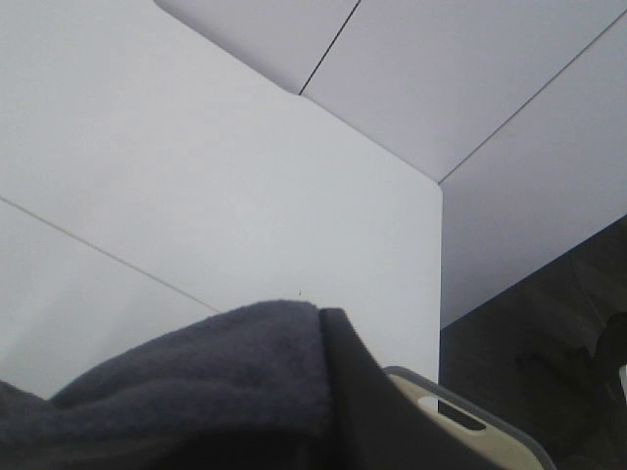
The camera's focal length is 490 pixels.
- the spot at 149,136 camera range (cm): 79
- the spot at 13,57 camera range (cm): 74
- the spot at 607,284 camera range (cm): 275
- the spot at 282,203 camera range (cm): 86
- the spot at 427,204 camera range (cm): 109
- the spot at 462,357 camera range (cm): 187
